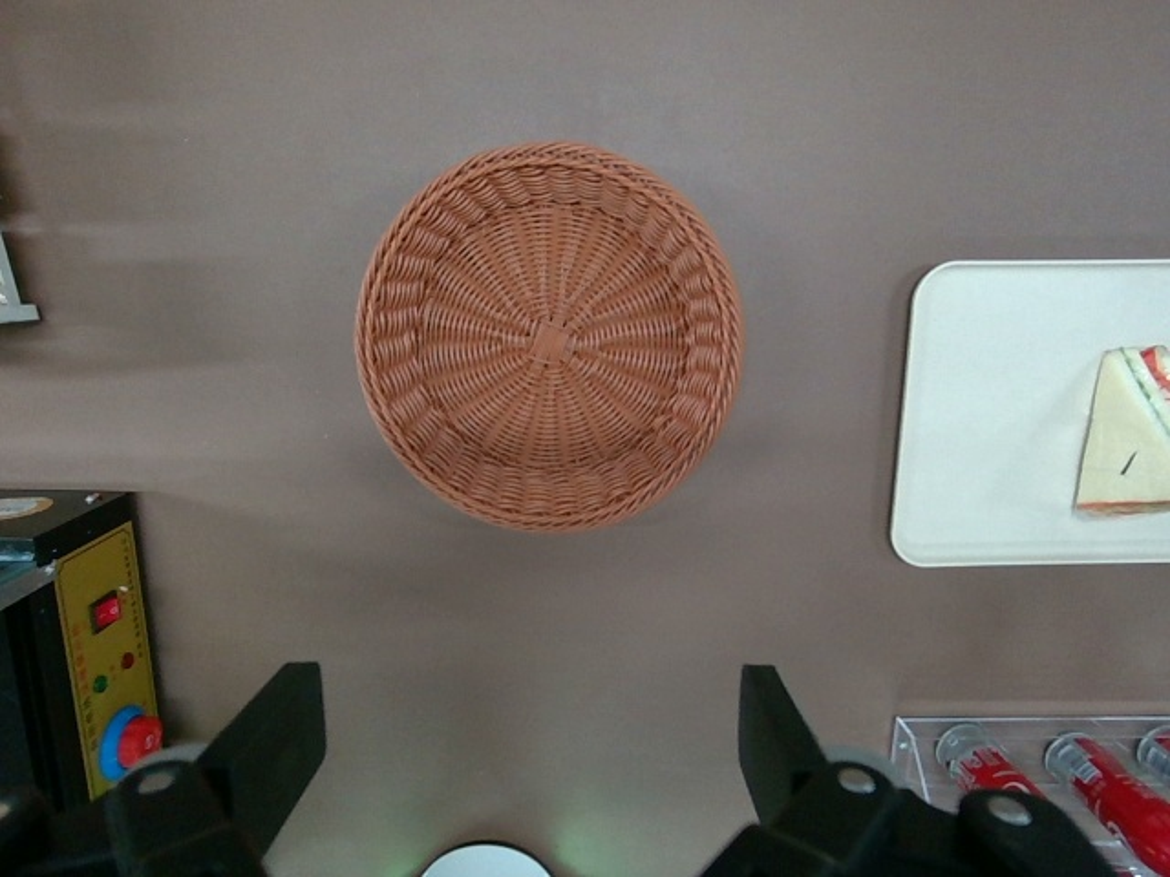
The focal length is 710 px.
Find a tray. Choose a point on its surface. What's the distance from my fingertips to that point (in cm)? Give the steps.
Where the fingertips would meet: at (537, 675), depth ≈ 16.3 cm
Tray: at (971, 421), depth ≈ 60.8 cm
Ahead = object depth - fingertip depth = 60.8 - 16.3 = 44.5 cm
Right of the fingertips ≈ 34.1 cm
Down from the fingertips ≈ -7.6 cm
Total distance = sqrt(ahead^2 + right^2 + down^2) = sqrt(44.5^2 + 34.1^2 + (-7.6)^2) = 56.6 cm
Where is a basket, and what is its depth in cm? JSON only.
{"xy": [547, 337], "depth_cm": 57.5}
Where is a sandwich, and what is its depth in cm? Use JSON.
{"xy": [1123, 432], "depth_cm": 57.6}
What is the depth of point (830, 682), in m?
0.67
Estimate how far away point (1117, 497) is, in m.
0.58
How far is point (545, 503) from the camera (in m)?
0.58
